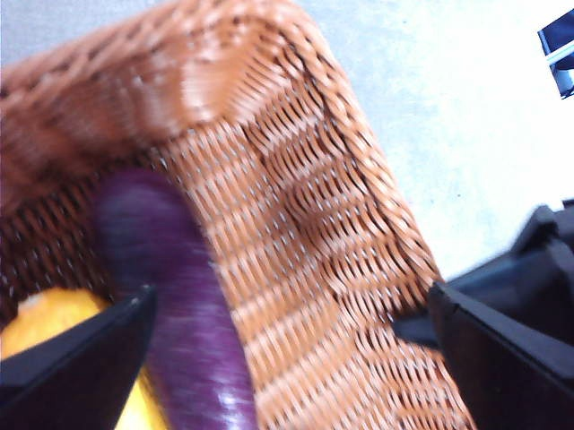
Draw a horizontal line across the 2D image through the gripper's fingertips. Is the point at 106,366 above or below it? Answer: below
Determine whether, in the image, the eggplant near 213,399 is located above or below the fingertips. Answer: below
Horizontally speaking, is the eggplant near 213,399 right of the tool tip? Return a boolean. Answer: false
